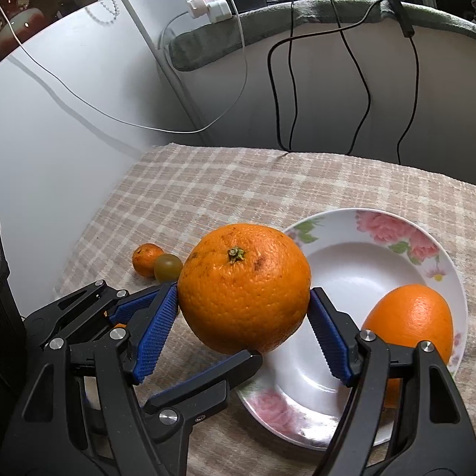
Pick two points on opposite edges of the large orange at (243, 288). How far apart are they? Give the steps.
True size ~ 6.4 cm
Opposite edges: (178, 288), (309, 288)
Apparent size = 309 - 178 = 131 px
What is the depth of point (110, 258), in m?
0.287
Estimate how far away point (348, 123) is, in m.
0.327
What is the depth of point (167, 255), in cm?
22.4
